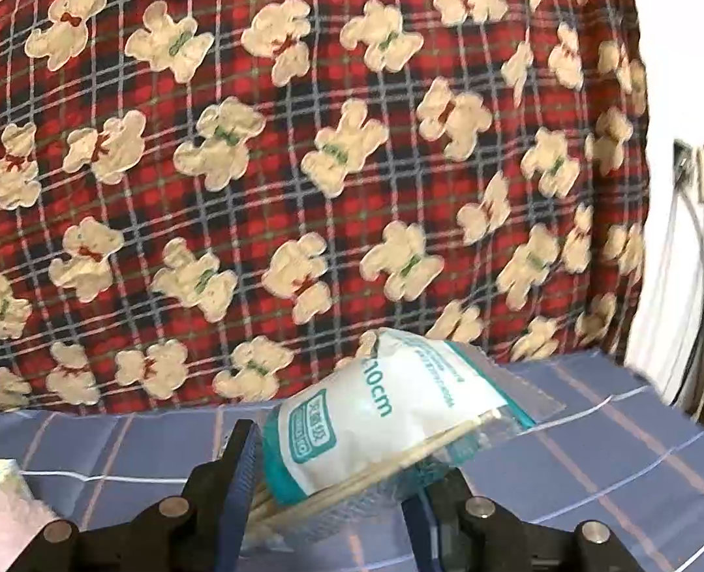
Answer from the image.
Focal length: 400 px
Okay, the surface at 239,483 versus the surface at 652,281: which one's closer to the camera? -> The surface at 239,483.
Tell me how far into the scene the surface at 449,518 sits, measured from the camera. -> About 7.0 centimetres.
Is the surface at 481,510 or the surface at 257,105 the nearer one? -> The surface at 481,510.
The surface at 374,57 is how far from the camera? -> About 31.4 centimetres.
What's the z-distance of the surface at 504,467 from the camera? -> About 26.6 centimetres.
